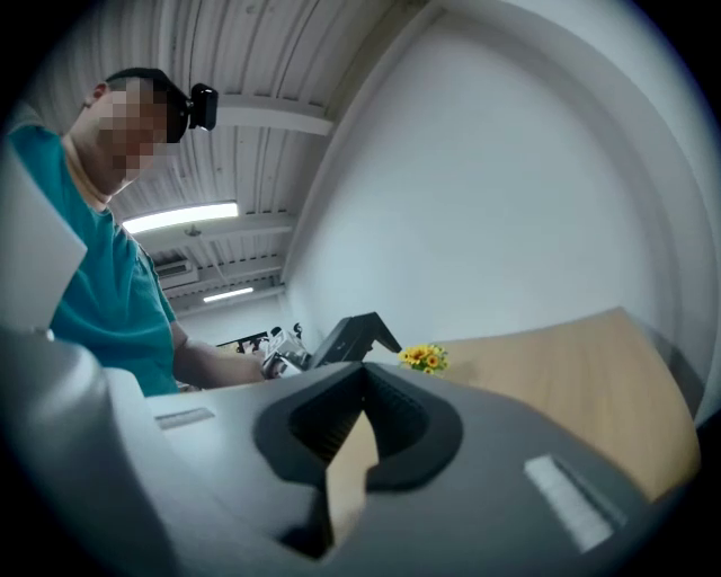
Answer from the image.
Depth-wise, which is further back, point x=358, y=222 or point x=284, y=276? point x=284, y=276
How far do you reckon point x=313, y=289 is from point x=364, y=300? 120 centimetres
Which is the more faraway one, point x=256, y=268 or point x=364, y=300? point x=256, y=268
closest to cam between point x=313, y=289 and point x=251, y=168? point x=251, y=168
Along the viewing direction, how far away is point x=353, y=264? 143 centimetres
